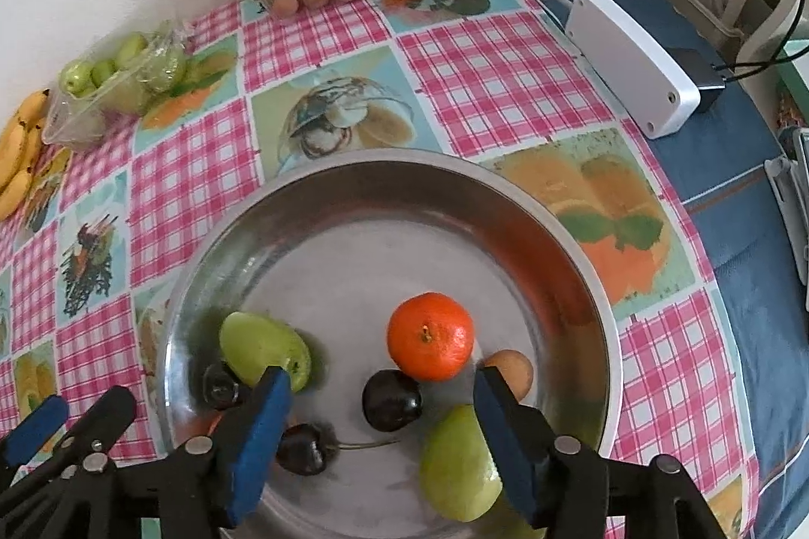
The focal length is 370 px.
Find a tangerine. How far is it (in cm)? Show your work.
Pixel: (429, 331)
Edge pixels: (386, 336), (474, 336)
Size in pixels = 474 − 386 = 88 px
Real size ≈ 3.8 cm
Depth = focal length × real size / size in pixels = 370 × 3.8 / 88 = 16.0 cm
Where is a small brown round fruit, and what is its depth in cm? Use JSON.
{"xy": [512, 363], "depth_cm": 15.5}
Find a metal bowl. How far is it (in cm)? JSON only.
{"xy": [352, 233], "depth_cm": 20.2}
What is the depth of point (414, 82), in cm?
22.5
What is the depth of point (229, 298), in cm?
19.9
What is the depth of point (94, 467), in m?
0.058
